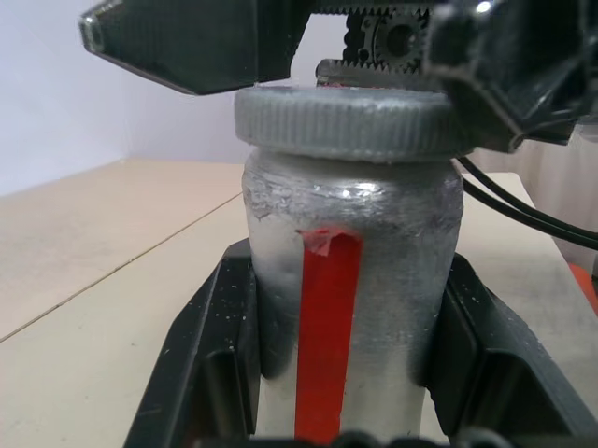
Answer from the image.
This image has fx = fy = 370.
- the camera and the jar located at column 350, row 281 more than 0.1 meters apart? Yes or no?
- No
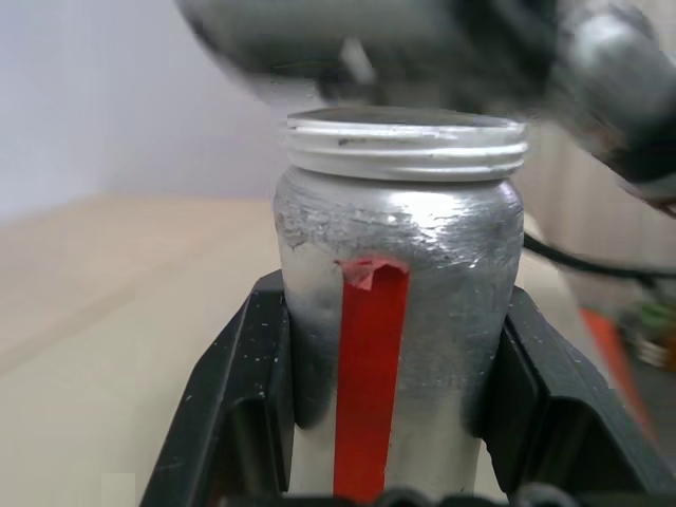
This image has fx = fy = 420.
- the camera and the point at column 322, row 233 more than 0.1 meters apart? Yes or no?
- No
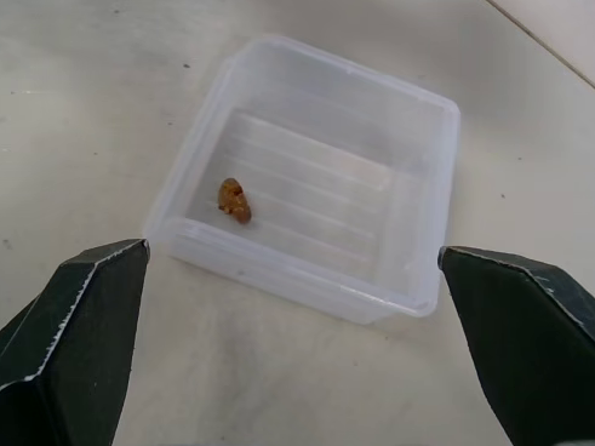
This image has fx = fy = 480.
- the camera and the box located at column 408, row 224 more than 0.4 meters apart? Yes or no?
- No
